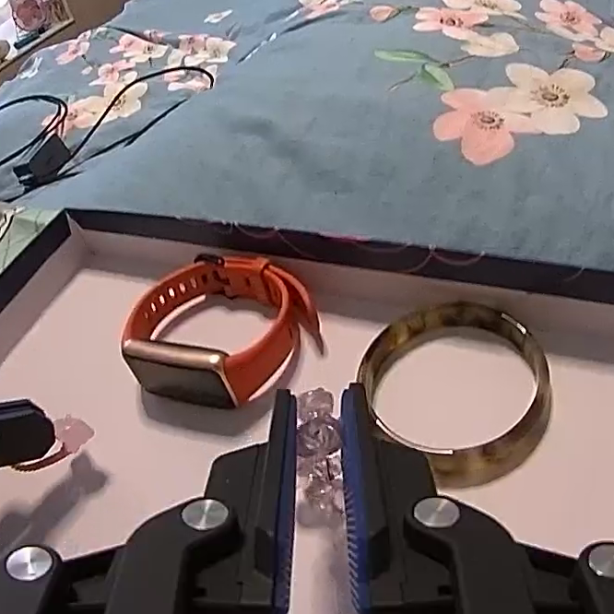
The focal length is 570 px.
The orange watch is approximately 69 millimetres in width.
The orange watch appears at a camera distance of 187 millimetres.
